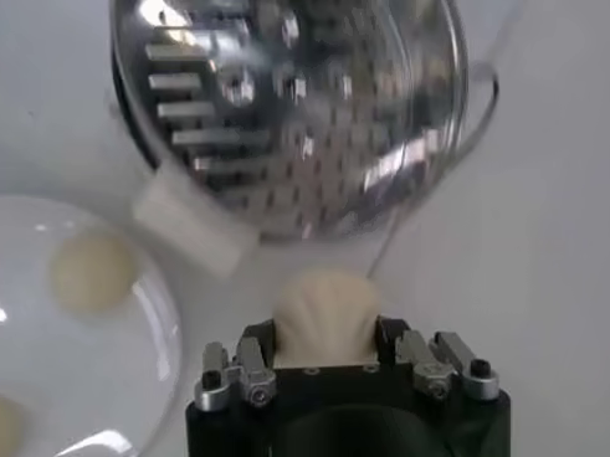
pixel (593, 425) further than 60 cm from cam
yes
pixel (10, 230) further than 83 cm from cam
no
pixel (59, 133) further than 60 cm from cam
no
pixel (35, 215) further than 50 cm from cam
no
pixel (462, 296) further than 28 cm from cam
yes
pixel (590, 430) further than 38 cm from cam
yes
